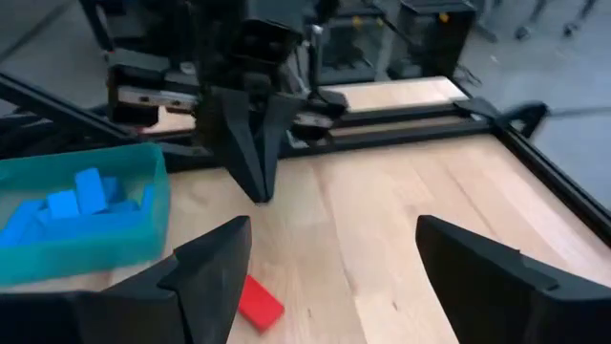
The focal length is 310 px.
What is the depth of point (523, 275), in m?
0.064
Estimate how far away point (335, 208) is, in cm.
37.9
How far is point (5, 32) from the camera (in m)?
2.762
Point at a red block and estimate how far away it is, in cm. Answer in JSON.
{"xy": [260, 307], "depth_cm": 28.2}
